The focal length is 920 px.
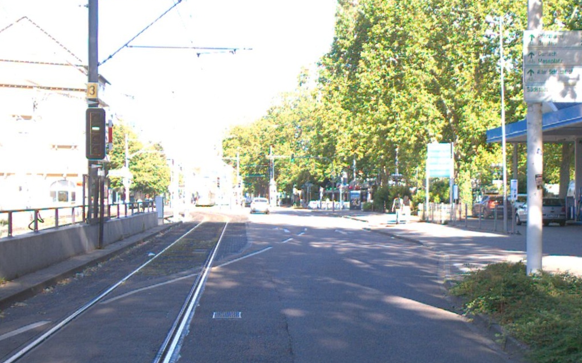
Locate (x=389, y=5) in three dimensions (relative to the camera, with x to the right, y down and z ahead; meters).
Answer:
(6.91, -11.75, 64.13)

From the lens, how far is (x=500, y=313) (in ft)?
38.0

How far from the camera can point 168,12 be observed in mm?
24692

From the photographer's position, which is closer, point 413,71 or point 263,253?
point 263,253

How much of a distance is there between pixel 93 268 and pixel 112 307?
6.76 meters

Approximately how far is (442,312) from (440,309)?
1.17 ft

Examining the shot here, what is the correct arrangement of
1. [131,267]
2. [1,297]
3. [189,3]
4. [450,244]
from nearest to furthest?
[1,297], [131,267], [189,3], [450,244]

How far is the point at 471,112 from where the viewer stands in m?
65.9

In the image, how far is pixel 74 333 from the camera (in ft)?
35.1

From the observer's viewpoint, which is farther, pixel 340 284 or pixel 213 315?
pixel 340 284

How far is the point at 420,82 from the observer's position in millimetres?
64228

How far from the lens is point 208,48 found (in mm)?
24861

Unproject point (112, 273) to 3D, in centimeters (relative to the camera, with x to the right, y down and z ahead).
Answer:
(-365, 180, 1880)

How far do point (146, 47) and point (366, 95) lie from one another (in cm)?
4566

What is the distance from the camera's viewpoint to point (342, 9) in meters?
66.5

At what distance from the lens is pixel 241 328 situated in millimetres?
10976

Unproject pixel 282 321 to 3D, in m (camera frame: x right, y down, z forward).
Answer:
(-0.11, 1.71, 11.68)

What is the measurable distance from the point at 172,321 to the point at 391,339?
3015mm

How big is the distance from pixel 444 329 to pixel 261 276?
26.2 feet

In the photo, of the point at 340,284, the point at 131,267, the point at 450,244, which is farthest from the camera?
the point at 450,244

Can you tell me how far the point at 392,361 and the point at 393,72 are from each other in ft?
230

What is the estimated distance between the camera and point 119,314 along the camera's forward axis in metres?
12.4

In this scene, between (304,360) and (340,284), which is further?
(340,284)
